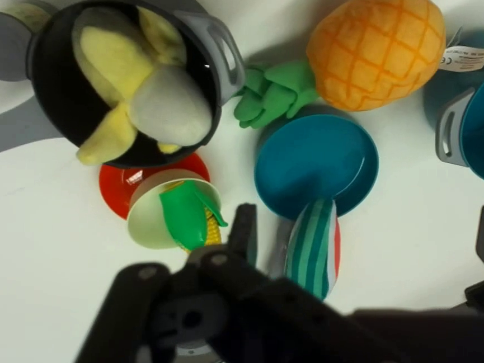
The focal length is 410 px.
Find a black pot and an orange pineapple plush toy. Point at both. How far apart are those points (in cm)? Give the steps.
Black pot: at (55, 98), depth ≈ 26.8 cm
Orange pineapple plush toy: at (380, 51), depth ≈ 26.7 cm
Gap in the image plane ≈ 21.4 cm
Depth gap = 26.8 - 26.7 = 0.1 cm
Straight-line distance = √(gap in the image plane² + depth gap²) = √(21.4² + 0.1²) = 21.4 cm
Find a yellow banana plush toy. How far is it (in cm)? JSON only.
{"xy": [116, 64], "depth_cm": 25.5}
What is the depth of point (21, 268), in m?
0.412
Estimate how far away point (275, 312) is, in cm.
8.8
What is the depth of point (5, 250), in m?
0.399
